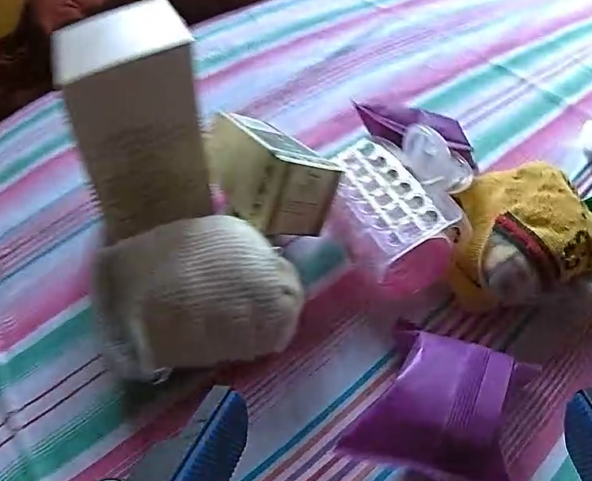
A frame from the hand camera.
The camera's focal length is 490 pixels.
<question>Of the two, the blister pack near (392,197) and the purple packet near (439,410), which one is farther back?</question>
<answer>It's the blister pack.</answer>
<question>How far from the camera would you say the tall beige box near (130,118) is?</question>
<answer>Depth: 0.169 m.</answer>
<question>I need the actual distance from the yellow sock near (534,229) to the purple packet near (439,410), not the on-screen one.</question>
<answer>They're about 0.080 m apart.</answer>
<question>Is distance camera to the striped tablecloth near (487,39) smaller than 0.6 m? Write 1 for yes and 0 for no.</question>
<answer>1</answer>
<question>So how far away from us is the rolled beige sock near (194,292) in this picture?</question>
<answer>Maybe 0.162 m.</answer>
